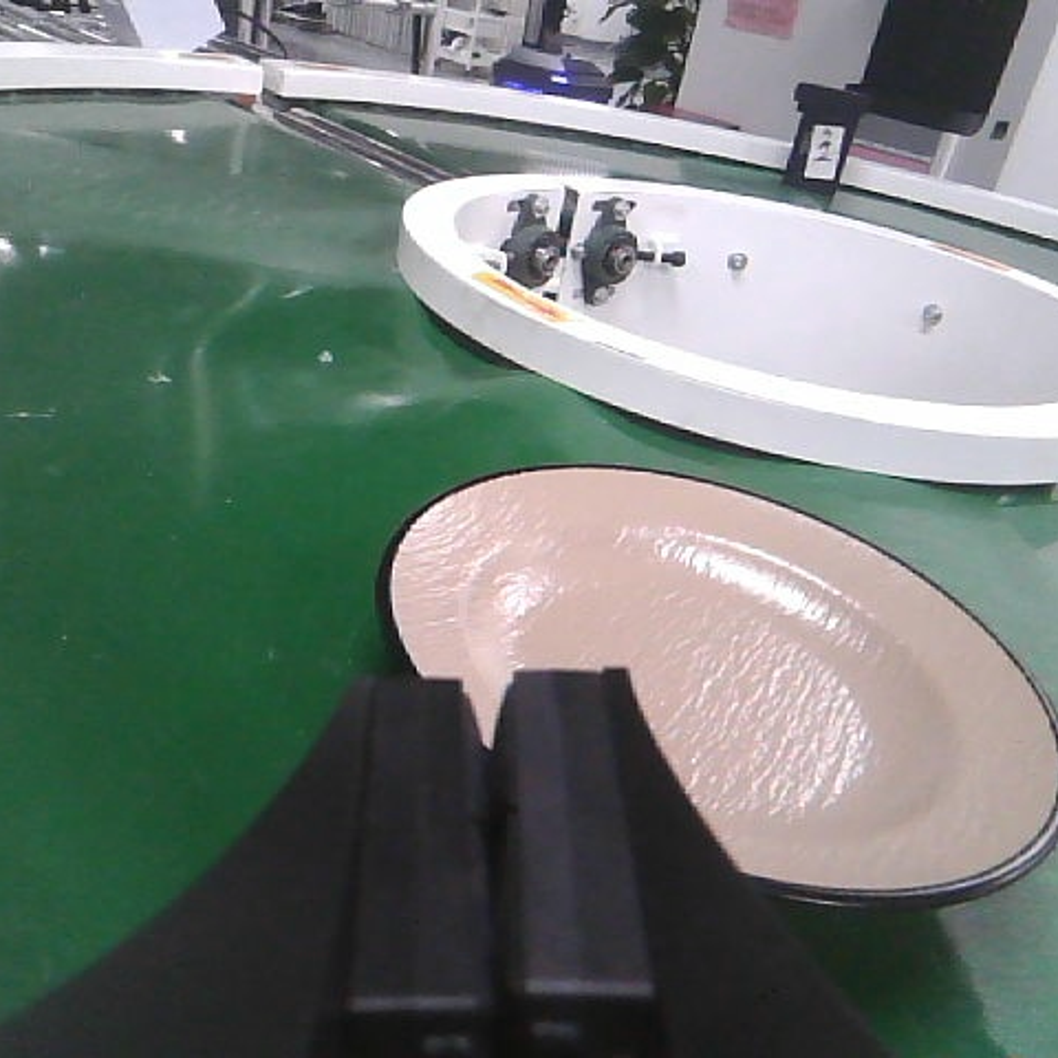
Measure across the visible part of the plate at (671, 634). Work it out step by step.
Real span ≈ 21.7 cm
Edge pixels: (433, 504), (1054, 843)
Span in the image = √((1054 − 433)² + (843 − 504)²) = 708 px
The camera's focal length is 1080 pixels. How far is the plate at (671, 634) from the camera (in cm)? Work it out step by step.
Depth = focal length × real span ÷ span in the image = 1080 × 21.7 ÷ 708 = 33.1 cm
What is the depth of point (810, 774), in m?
0.343
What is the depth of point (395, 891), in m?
0.084
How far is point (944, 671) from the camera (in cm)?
37.8
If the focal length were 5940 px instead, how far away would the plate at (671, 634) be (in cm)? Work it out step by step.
Depth = focal length × real span ÷ span in the image = 5940 × 21.7 ÷ 708 = 182.1 cm
